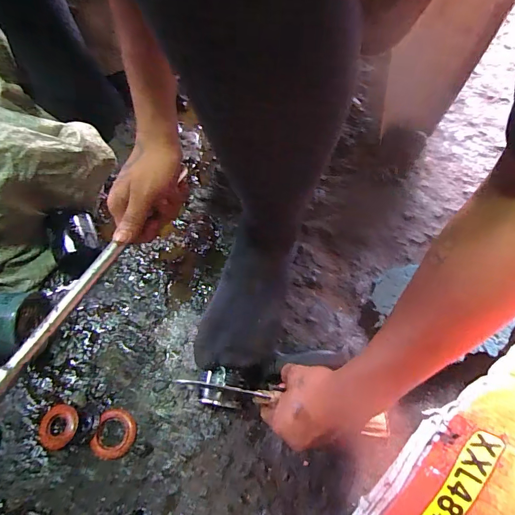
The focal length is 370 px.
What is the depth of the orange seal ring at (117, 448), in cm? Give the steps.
Edges: (113, 408), (113, 459)
Real size ~ 6.3 cm
Apparent size = 459 - 408 = 51 px
Distance = focal length * real size / apparent size = 370 * 6.3 / 51 = 45.7 cm
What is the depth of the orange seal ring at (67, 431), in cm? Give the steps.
Edges: (58, 404), (58, 450)
Real size ~ 5.7 cm
Apparent size = 450 - 404 = 46 px
Distance = focal length * real size / apparent size = 370 * 5.7 / 46 = 45.8 cm
